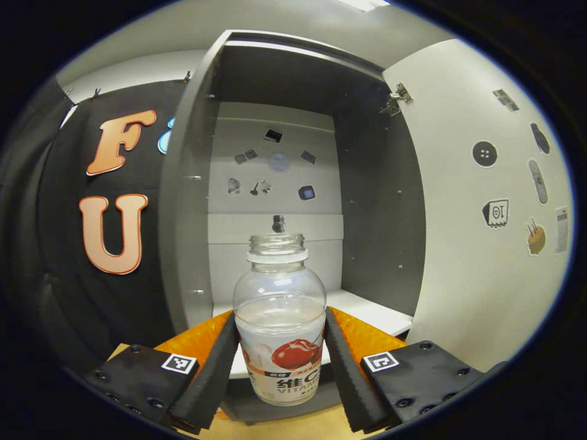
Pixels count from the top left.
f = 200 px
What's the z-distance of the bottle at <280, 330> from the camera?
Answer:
Around 98 mm.
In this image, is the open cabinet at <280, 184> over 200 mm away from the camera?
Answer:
Yep
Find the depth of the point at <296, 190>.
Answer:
Maybe 515 mm.
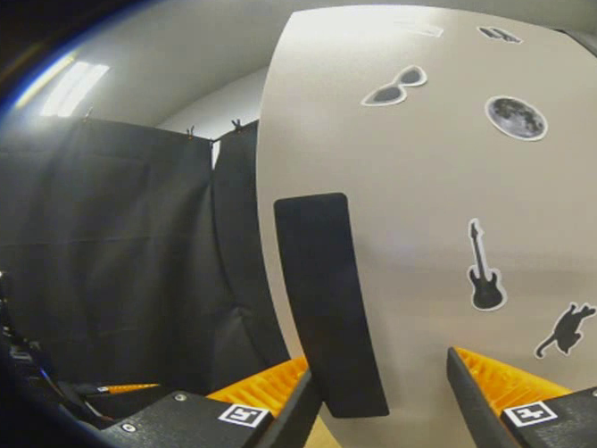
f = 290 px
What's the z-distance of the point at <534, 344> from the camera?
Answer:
Around 103 mm.
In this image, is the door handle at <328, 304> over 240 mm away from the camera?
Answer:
Nope
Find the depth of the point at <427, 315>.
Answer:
Maybe 132 mm.
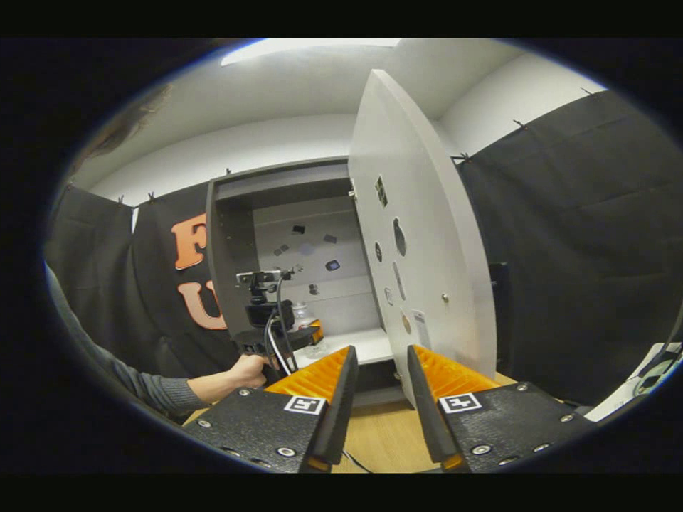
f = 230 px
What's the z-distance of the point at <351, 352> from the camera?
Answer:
Around 138 mm.
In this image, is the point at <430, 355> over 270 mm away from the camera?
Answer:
Nope
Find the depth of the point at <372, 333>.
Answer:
Maybe 712 mm.
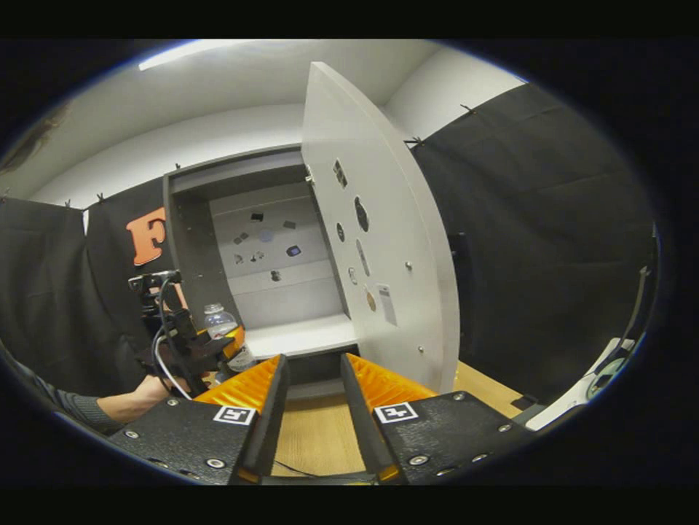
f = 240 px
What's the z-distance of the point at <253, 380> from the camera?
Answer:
Around 101 mm.
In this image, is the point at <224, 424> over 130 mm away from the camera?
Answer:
Nope
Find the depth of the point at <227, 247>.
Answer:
Maybe 758 mm.
